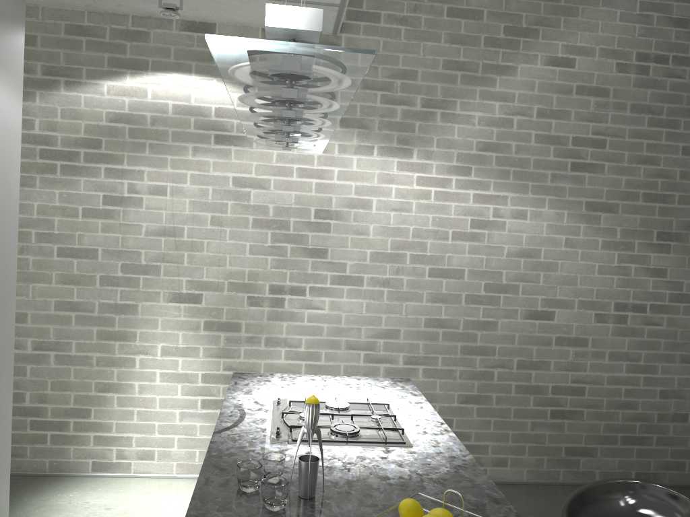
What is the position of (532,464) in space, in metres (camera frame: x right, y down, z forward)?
(1.33, 1.46, 4.25)

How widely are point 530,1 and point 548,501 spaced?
3361 mm

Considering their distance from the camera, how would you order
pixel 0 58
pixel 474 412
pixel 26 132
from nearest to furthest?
pixel 0 58 → pixel 26 132 → pixel 474 412

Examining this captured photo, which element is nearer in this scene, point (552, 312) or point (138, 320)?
point (138, 320)

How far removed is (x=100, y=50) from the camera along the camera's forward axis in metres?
3.78

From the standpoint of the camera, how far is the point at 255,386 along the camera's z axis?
276 cm

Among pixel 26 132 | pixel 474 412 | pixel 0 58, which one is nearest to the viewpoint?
pixel 0 58

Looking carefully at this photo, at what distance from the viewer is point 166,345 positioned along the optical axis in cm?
393

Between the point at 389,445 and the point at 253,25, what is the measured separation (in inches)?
114

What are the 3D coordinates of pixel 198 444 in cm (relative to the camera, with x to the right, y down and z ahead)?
(-98, 124, 399)

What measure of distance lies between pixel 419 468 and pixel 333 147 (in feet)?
8.23

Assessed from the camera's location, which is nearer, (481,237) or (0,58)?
(0,58)

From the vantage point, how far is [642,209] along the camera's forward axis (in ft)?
13.8

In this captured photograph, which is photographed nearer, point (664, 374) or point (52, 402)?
point (52, 402)

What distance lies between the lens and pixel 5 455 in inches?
108

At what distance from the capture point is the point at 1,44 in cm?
249

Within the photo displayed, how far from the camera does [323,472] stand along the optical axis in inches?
67.1

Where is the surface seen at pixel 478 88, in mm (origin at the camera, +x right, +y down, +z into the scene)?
(905, -1151, 4044)

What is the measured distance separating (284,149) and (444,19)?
2.16 m

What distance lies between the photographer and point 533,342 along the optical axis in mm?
4192

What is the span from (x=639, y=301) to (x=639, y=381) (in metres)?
0.58

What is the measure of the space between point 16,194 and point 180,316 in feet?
4.77

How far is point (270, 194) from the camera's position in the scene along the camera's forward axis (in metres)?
3.94
